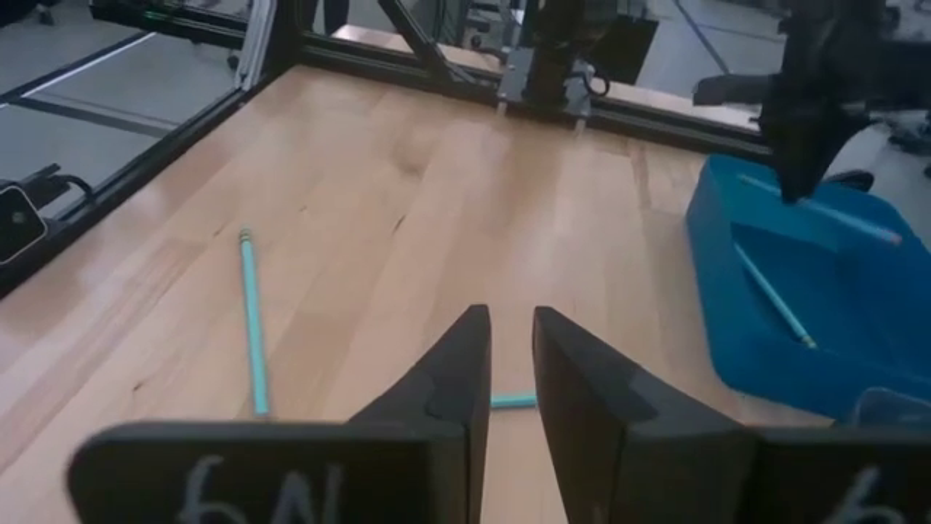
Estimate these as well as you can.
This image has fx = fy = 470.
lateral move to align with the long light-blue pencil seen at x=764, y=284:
10.6 inches right.
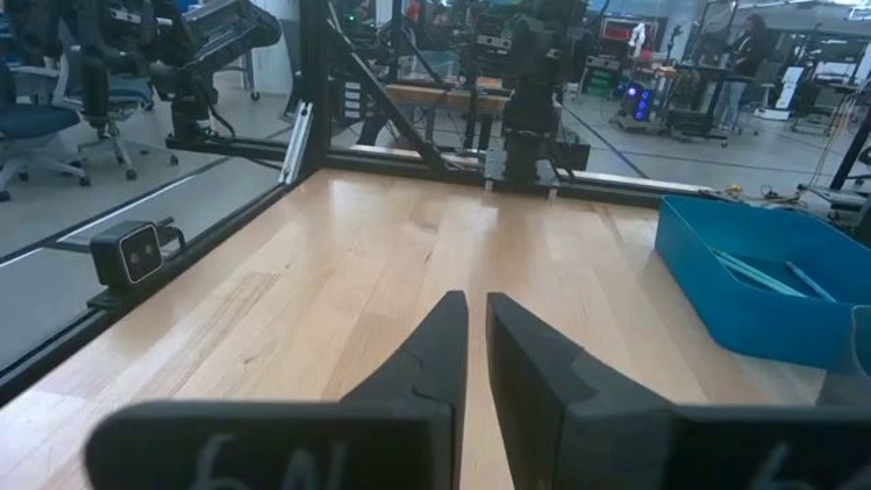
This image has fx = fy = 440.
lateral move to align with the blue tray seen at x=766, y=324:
10.6 inches right.
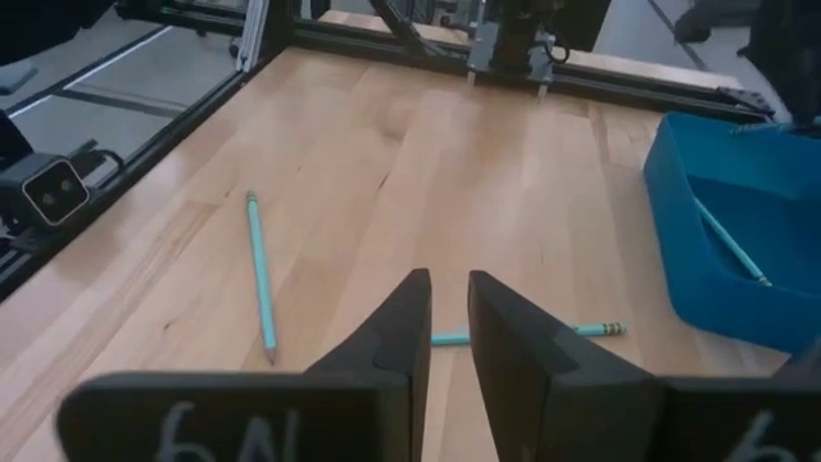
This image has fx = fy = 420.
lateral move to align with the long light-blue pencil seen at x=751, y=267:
11.9 inches right.
